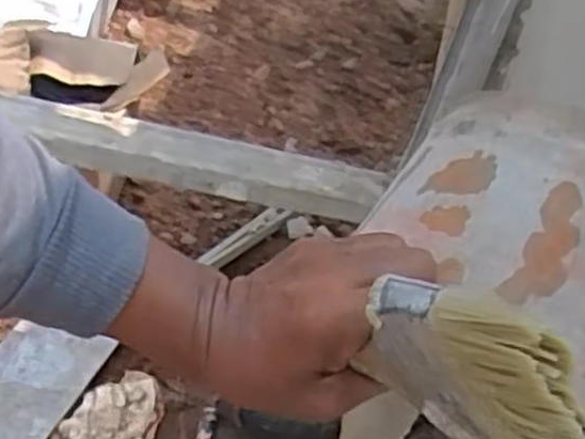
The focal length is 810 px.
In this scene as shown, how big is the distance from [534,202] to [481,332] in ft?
0.568

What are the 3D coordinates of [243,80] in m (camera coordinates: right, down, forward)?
(-0.104, -0.299, 1.764)

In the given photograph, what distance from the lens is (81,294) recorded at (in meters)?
0.350

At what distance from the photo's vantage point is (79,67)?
1.332m

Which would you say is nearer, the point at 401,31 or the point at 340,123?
the point at 340,123

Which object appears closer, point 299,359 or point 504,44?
point 299,359

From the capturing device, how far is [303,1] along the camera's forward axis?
2.030m

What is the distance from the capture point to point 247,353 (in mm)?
363

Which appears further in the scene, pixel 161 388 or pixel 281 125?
pixel 281 125

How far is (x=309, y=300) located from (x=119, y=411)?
2.862 feet

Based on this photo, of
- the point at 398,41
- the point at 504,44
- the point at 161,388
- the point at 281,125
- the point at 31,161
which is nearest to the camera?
the point at 31,161

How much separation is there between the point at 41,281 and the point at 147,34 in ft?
5.172

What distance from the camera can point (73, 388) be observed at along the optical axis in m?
1.162

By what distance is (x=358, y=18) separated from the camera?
195.8 cm

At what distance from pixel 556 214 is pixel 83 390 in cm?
90.7

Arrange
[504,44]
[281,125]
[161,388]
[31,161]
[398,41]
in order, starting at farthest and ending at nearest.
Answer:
[398,41], [281,125], [161,388], [504,44], [31,161]

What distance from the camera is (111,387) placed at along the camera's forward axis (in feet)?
3.818

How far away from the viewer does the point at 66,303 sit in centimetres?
35.0

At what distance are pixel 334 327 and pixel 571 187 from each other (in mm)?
153

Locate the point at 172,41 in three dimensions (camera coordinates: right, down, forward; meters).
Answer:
(-0.271, -0.403, 1.852)

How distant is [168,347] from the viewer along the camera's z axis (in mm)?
375

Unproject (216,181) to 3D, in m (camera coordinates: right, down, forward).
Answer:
(-0.090, -0.045, 0.970)

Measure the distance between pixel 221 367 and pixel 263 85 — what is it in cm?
142.8
